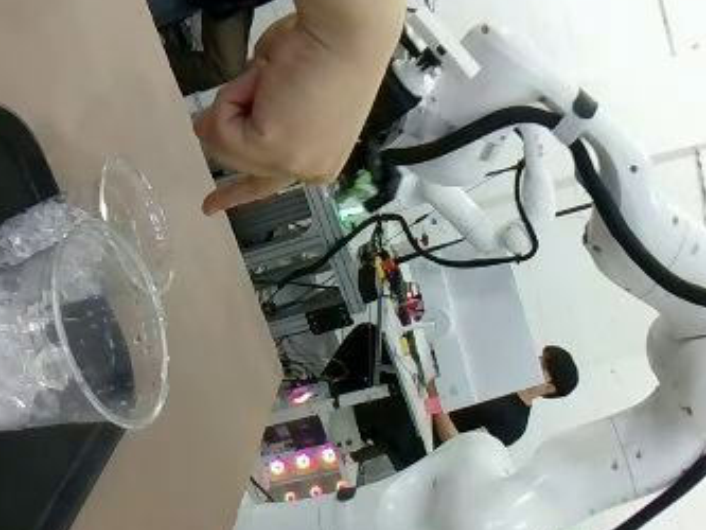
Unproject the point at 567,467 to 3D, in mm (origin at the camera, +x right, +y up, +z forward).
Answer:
(247, -225, 827)

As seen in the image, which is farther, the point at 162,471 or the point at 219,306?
the point at 219,306

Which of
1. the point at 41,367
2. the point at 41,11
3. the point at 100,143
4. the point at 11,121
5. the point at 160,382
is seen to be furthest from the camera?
the point at 100,143

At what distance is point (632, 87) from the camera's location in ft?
12.324

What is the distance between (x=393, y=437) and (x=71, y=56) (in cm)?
258.8

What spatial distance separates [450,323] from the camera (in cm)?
268.6

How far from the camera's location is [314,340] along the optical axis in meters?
3.048

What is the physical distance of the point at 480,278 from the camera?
2.673m

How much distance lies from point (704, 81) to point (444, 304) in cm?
212.8

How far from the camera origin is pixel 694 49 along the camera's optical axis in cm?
362.5

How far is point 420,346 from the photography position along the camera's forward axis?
9.810 ft

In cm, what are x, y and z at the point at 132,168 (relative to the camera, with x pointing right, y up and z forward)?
(-21.5, 9.9, 73.0)

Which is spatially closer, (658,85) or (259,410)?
(259,410)

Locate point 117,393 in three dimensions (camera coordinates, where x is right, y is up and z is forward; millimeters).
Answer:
(-108, -57, 335)

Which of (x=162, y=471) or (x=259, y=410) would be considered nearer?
(x=162, y=471)

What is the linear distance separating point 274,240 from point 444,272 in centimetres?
61.4

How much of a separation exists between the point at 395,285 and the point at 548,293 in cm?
150.2

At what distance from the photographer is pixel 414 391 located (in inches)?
112.56

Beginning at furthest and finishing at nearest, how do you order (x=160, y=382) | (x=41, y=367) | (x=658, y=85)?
(x=658, y=85) → (x=160, y=382) → (x=41, y=367)

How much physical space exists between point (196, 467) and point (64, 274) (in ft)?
1.402

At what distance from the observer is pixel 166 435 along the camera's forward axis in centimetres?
65.2

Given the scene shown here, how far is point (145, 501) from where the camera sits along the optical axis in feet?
1.912

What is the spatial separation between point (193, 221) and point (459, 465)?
439mm
